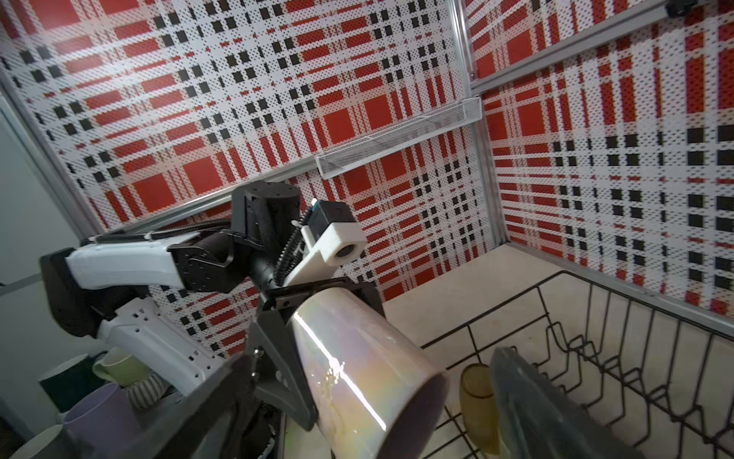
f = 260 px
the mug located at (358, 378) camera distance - 154 mm.
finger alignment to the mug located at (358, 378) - 7 mm left, 59 mm down.
